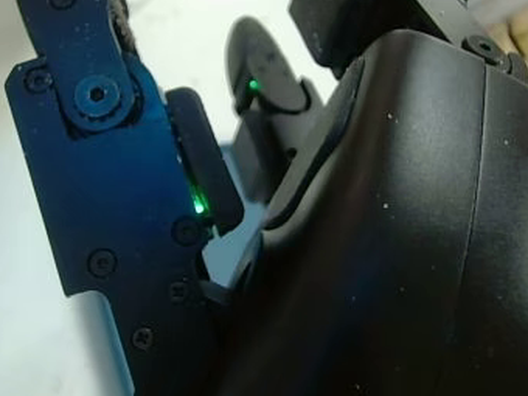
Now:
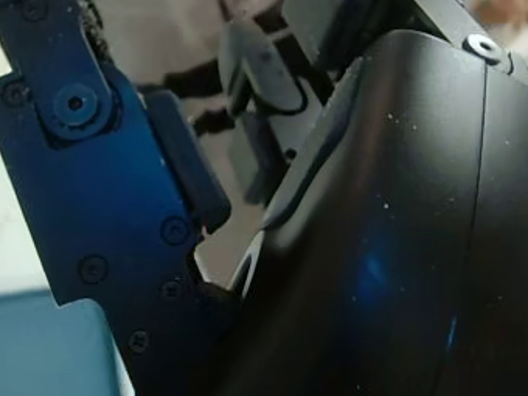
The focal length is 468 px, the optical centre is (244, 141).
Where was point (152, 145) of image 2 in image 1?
on the gripper
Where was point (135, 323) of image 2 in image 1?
on the gripper
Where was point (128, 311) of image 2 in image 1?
on the gripper
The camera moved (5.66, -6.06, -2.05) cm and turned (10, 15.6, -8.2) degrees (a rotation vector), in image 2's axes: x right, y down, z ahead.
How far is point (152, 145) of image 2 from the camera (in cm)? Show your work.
Same point in image 1: it moves with the camera, so can't triangulate
Depth ~ 7.1 cm
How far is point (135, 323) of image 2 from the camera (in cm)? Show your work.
Same point in image 1: it moves with the camera, so can't triangulate
Depth ~ 6.7 cm
